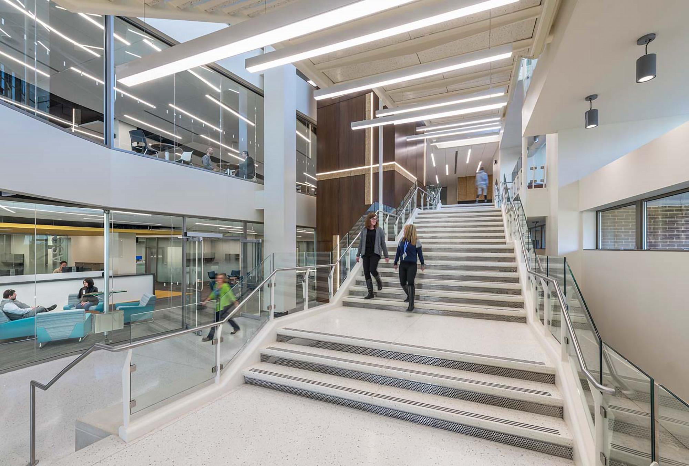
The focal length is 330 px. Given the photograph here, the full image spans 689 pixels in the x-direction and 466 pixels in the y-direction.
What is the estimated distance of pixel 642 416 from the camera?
186cm

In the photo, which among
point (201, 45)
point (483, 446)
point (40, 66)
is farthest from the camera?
point (40, 66)

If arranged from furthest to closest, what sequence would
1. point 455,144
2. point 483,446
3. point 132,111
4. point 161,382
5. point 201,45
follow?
point 455,144, point 132,111, point 201,45, point 161,382, point 483,446

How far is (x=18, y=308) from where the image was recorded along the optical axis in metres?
5.68

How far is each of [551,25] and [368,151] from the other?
699 centimetres

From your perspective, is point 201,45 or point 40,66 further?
point 40,66

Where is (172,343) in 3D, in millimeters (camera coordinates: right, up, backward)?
(-1765, -1132, -3422)

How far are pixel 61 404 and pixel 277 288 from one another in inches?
123

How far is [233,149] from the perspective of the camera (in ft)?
34.2

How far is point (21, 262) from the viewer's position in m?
5.72

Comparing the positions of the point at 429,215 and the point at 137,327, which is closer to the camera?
the point at 137,327

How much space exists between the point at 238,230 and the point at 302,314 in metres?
5.39

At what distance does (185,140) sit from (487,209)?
29.7 feet

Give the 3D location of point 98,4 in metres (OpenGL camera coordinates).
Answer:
(-2.99, 2.77, -4.05)

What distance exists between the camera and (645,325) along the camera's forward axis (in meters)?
5.34

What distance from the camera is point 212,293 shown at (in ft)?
21.6

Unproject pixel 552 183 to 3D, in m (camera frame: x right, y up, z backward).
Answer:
(5.39, 1.30, -8.68)

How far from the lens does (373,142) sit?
1127 centimetres

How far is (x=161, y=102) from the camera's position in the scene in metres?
8.58

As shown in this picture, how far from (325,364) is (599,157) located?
7992 millimetres

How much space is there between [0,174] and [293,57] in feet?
14.3

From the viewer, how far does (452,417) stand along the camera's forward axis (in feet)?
9.63
